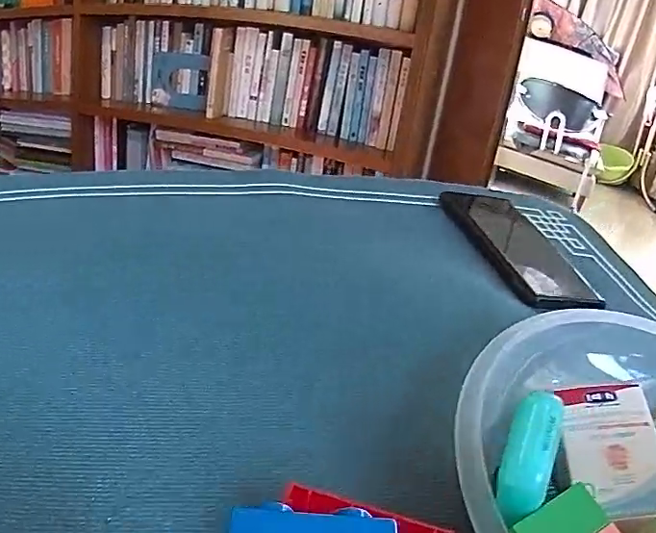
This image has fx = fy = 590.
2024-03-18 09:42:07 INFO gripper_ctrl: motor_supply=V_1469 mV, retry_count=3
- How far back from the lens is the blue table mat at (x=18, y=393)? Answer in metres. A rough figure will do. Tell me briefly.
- Estimated at 0.24 m.
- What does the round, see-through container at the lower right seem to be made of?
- It seems to be made of translucent plastic.
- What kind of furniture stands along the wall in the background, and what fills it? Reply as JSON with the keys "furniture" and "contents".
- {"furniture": "bookshelf", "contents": "books"}
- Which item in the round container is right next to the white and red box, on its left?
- A rounded turquoise object is next to the box on its left.
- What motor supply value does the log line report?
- V_1469 mV
